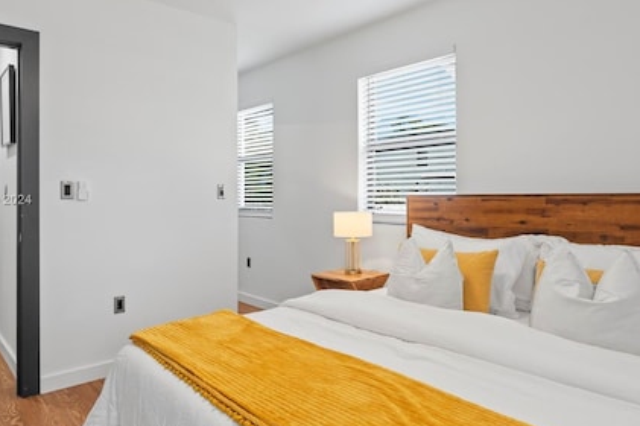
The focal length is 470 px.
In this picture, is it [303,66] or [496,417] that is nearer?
[496,417]

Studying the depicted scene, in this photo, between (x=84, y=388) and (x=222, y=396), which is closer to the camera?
(x=222, y=396)

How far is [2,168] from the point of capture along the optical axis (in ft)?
11.8

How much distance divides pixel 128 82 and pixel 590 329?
309cm

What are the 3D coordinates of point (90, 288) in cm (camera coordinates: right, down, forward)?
(-152, 49, 316)

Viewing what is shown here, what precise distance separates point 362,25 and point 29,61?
2385mm

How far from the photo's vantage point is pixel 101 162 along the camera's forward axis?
10.4 ft

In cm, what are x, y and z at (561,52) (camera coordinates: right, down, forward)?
(141, -94, 272)

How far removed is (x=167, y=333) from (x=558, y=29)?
2.68m

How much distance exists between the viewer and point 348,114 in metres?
4.04

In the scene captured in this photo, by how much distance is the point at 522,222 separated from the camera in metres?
2.80

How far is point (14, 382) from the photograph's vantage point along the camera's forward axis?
3.13 meters

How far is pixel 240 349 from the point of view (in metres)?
1.85

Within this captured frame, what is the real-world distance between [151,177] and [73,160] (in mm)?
517

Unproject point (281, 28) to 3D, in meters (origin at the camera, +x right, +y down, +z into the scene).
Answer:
(-0.31, -1.53, 3.87)

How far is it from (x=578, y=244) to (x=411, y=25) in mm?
1989

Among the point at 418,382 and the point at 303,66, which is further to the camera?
the point at 303,66

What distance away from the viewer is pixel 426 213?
3.30m

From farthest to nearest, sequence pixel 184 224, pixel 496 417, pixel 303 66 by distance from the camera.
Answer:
pixel 303 66
pixel 184 224
pixel 496 417

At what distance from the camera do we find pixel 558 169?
2.75 m

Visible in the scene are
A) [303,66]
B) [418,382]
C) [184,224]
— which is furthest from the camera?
[303,66]

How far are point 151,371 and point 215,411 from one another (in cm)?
46

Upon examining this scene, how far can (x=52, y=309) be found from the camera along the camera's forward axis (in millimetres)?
3008
